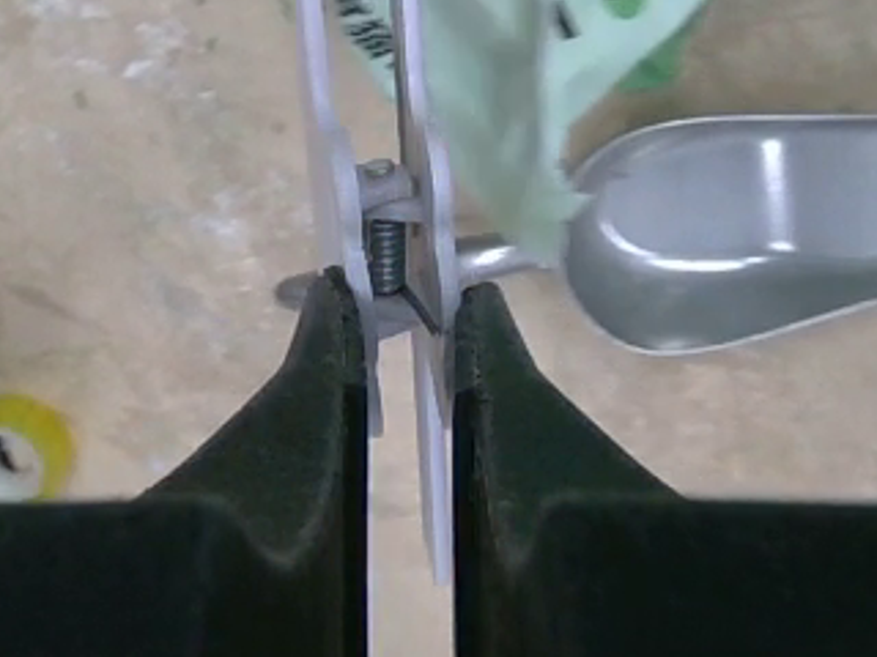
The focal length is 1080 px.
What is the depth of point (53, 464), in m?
0.43
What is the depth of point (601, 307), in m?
0.36
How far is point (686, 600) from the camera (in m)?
0.03
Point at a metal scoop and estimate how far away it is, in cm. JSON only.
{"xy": [730, 231], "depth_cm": 37.9}
